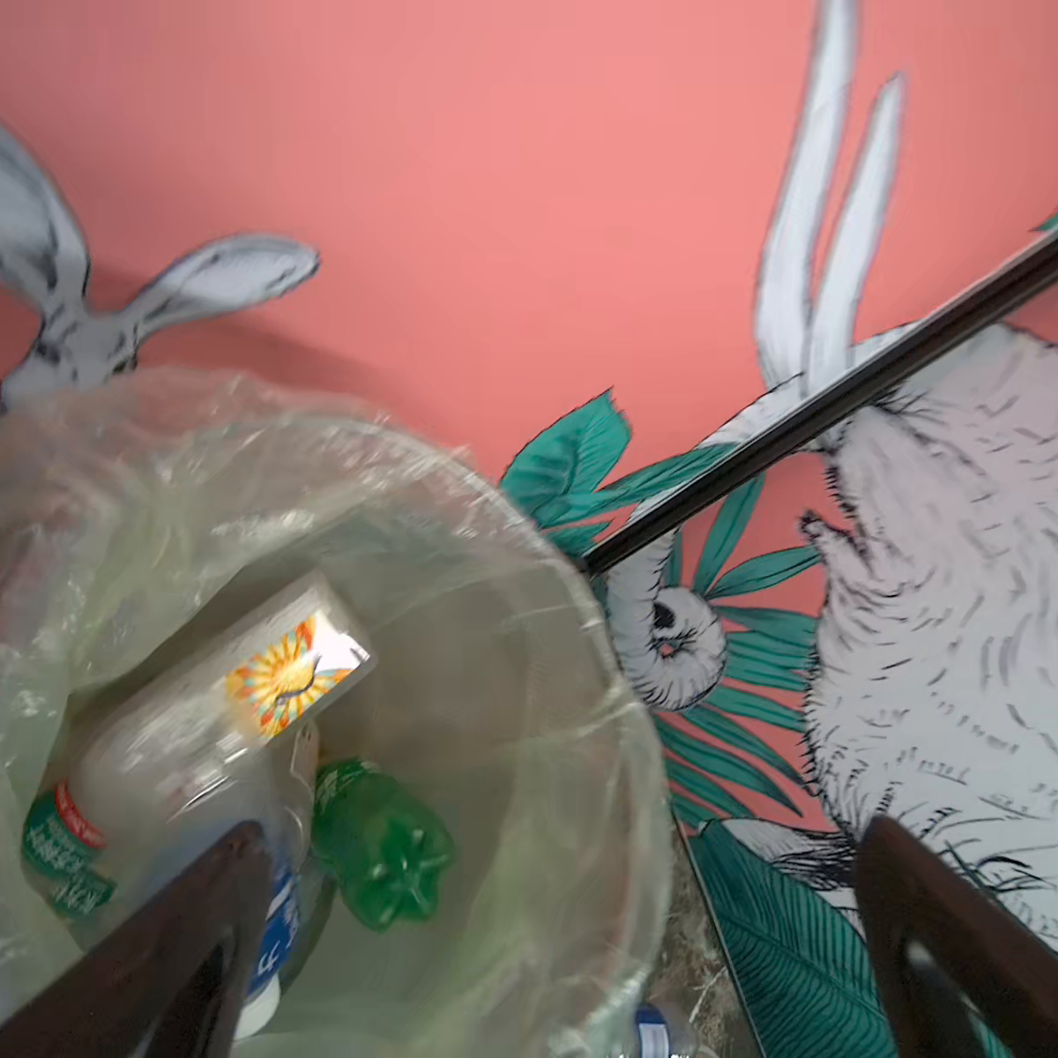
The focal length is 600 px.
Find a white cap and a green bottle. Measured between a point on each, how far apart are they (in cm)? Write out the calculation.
White cap: pixel (267, 1001), depth ~ 29.7 cm
Green bottle: pixel (378, 835), depth ~ 32.5 cm
Difference in the image plane ~ 7.9 cm
Depth difference = 32.5 - 29.7 = 2.8 cm
Distance = sqrt(difference in the image plane**2 + depth difference**2) = sqrt(7.9**2 + 2.8**2) = 8.4 cm
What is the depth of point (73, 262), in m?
0.288
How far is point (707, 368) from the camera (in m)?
0.594
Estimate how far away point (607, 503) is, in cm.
79.0
